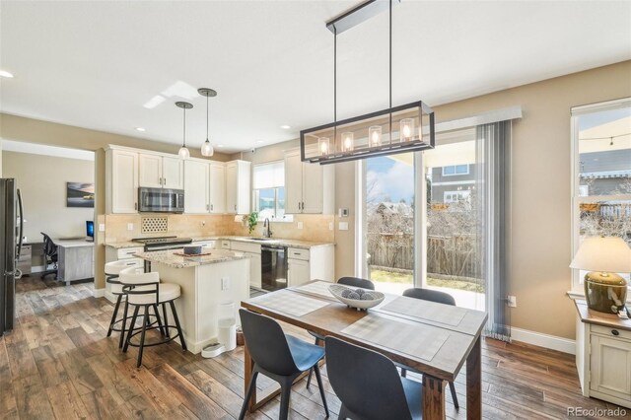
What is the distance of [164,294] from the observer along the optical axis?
282 cm

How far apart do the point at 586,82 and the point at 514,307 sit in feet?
7.53

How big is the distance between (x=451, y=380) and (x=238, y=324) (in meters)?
2.84

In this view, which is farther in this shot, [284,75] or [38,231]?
[38,231]

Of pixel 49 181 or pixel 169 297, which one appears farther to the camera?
pixel 49 181

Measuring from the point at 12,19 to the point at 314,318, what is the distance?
2914 millimetres

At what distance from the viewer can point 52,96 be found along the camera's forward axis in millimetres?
3320

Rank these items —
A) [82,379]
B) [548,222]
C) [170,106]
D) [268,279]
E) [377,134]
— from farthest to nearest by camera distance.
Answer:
[268,279] → [170,106] → [548,222] → [82,379] → [377,134]

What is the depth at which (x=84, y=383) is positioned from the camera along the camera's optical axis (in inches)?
94.0

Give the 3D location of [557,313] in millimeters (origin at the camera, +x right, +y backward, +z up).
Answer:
(2383, -2859, -1014)

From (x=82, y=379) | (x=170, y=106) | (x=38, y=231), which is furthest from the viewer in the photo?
(x=38, y=231)

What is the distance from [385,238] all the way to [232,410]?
2.85m

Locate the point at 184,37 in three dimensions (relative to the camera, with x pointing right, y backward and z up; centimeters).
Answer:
(-100, -223, 132)

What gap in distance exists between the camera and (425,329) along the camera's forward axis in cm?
161

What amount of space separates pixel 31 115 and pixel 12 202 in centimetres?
147

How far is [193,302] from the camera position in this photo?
2930 millimetres

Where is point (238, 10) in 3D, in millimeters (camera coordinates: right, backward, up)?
(-516, -1938, 1332)

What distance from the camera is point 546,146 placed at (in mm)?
2900

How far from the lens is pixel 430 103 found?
3527 mm

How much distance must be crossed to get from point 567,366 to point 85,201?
9320mm

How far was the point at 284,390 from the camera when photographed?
1685 mm

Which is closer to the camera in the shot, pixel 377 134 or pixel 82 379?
pixel 377 134

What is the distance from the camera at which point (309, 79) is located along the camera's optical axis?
295 centimetres
